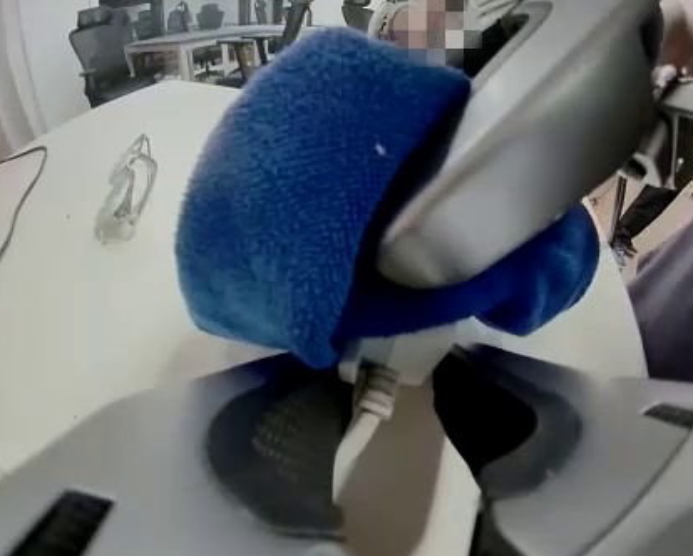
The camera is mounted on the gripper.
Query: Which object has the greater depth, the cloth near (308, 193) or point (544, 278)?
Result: point (544, 278)
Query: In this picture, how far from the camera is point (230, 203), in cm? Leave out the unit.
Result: 5.5
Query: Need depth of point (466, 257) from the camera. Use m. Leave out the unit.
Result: 0.057
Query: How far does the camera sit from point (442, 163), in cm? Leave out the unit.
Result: 4.6
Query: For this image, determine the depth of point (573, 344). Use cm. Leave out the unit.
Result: 12.2
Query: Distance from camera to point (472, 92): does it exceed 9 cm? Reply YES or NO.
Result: NO.
